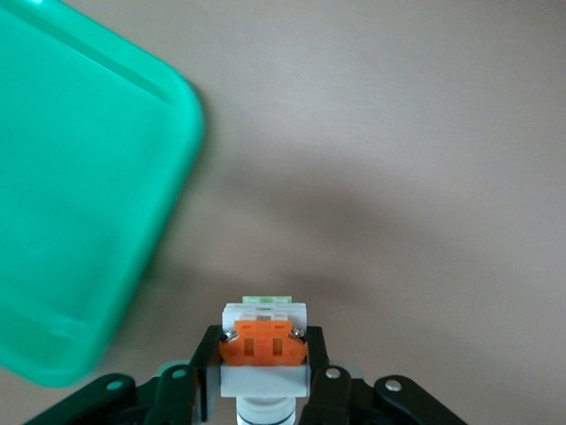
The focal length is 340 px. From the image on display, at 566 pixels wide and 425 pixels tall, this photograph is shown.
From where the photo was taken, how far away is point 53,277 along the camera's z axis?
0.279 meters

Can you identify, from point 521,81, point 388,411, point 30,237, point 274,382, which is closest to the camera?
point 388,411

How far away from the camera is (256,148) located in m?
0.237

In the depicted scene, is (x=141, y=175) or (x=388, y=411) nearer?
(x=388, y=411)

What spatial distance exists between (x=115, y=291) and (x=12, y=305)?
4.75 inches

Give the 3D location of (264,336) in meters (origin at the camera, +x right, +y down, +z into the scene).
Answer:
(-0.009, 0.050, 0.142)

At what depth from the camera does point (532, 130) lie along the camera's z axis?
0.708 ft

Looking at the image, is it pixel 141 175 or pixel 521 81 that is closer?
pixel 521 81

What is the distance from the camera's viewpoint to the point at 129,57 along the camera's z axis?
0.692 ft

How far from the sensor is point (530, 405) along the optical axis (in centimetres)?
25.6

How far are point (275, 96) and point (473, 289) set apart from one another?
19.3 cm

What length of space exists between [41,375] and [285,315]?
0.775ft

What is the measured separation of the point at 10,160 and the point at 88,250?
0.292ft

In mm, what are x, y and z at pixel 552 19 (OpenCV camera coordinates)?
(157, -116, 202)

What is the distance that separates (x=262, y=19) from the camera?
219 millimetres

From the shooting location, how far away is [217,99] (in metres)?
0.233

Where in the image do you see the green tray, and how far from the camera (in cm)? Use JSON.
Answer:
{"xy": [71, 196], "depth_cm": 26.1}

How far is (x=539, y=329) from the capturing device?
243mm
